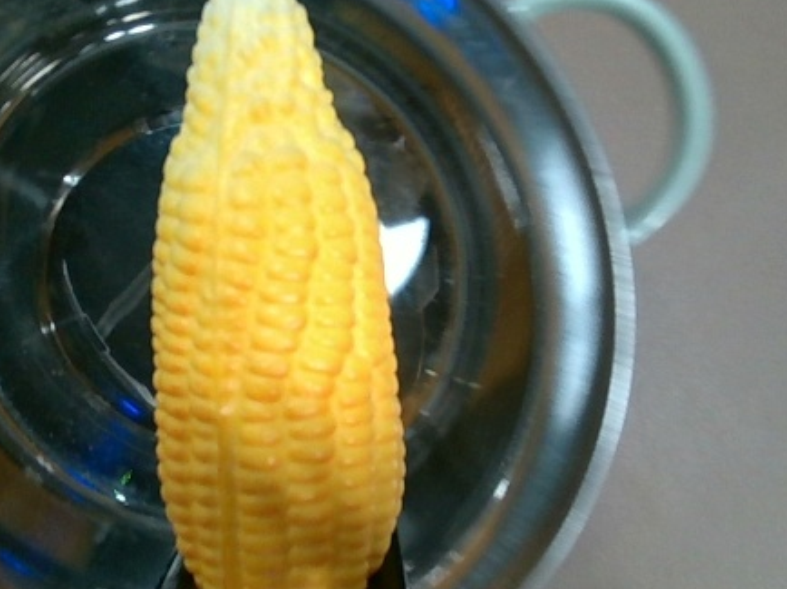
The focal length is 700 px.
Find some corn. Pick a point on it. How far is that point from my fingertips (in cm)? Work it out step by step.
Where the fingertips would meet: pixel (291, 557), depth ≈ 16.4 cm
Corn: pixel (274, 390), depth ≈ 11.8 cm
Ahead = object depth - fingertip depth = 11.8 - 16.4 = -4.6 cm
Right of the fingertips ≈ 0.0 cm
Down from the fingertips ≈ -4.5 cm
Straight-line distance = √(ahead² + right² + down²) = √((-4.6)² + 0.0² + (-4.5)²) = 6.4 cm
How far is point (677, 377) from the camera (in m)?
0.325
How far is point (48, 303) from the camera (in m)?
0.287
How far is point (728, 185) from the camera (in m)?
0.306
